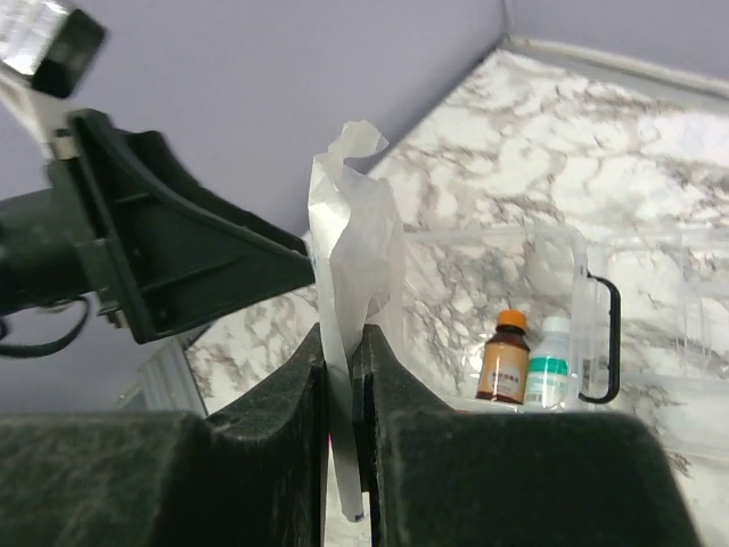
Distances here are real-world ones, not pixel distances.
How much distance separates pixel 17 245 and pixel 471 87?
25.95 inches

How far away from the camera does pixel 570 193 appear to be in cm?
52.8

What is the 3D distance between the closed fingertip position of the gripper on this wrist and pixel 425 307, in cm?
40.7

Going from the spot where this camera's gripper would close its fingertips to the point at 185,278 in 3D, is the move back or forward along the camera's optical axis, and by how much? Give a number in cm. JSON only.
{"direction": "forward", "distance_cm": 5.6}

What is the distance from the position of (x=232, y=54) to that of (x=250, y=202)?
0.21m

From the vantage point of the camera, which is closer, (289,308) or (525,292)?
(525,292)

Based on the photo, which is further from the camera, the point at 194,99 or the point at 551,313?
the point at 194,99

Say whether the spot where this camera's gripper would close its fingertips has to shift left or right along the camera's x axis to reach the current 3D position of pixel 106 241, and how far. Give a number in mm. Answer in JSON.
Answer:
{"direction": "left", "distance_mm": 105}

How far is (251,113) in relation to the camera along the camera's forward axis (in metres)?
0.60

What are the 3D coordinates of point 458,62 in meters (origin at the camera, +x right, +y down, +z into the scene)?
(0.150, -0.349, 0.730)

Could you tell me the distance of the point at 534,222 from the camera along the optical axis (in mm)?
531

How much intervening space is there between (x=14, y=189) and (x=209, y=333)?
12.68 inches

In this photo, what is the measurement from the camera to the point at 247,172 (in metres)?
0.65

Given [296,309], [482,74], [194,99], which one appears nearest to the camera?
[194,99]

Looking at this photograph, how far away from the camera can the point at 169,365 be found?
28.63 inches

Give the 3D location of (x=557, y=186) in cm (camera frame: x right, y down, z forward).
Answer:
(23.1, -10.8, 54.1)

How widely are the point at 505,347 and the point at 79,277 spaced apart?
354 millimetres

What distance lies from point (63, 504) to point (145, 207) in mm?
187

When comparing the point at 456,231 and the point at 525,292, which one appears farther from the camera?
the point at 456,231

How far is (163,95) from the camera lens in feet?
1.76

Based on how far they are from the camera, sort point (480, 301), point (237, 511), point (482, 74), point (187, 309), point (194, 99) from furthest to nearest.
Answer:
point (482, 74), point (194, 99), point (480, 301), point (187, 309), point (237, 511)

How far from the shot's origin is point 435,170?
0.65 metres

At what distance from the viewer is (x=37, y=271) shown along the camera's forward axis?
0.20 m

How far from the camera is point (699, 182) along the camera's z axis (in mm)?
461

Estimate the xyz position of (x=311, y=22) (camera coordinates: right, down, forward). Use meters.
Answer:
(-0.072, -0.329, 0.578)

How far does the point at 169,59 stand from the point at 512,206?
1.466 ft

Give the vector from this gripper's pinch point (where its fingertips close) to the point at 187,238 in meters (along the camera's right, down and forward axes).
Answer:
(-0.074, -0.035, 0.053)
